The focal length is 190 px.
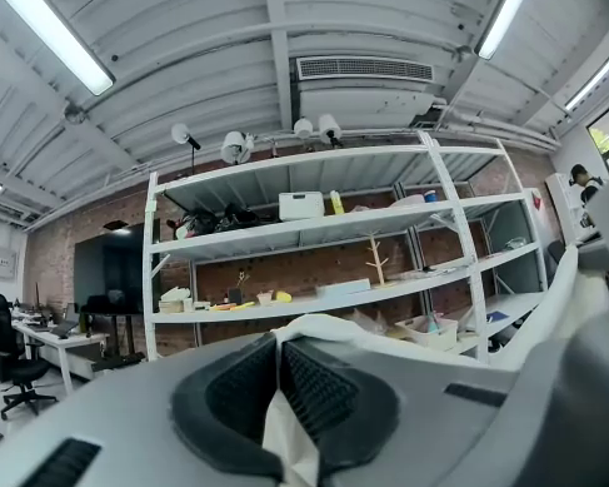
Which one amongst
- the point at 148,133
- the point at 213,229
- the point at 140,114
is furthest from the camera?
the point at 148,133

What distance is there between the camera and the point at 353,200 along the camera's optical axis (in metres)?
1.703

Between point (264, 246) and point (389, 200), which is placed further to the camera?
point (389, 200)

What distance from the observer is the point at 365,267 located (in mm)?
1594

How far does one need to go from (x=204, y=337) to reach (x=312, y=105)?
7.240ft

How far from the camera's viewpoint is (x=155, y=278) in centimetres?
99.4

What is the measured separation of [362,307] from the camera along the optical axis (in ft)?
4.988

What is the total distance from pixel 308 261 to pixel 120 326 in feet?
6.170

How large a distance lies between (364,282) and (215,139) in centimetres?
211.7

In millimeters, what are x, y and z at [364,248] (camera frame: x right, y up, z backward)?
(522, -43, -1628)

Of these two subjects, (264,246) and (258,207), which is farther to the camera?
(258,207)

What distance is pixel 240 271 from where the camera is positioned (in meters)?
1.530

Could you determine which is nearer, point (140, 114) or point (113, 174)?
point (140, 114)

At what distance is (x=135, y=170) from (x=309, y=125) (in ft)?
6.531

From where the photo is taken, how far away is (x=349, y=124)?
169.4 centimetres

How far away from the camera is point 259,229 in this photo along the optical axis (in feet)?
3.135

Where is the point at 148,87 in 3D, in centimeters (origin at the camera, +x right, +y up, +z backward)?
(-127.4, 136.0, -98.5)

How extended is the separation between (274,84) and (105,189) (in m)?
2.290

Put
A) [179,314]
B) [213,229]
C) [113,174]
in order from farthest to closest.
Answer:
[113,174]
[213,229]
[179,314]

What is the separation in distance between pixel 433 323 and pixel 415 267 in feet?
1.977

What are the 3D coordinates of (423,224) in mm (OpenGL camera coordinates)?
(1062, 164, -1578)

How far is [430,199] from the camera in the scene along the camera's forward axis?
109.9 centimetres

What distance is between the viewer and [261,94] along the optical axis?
1.468 meters
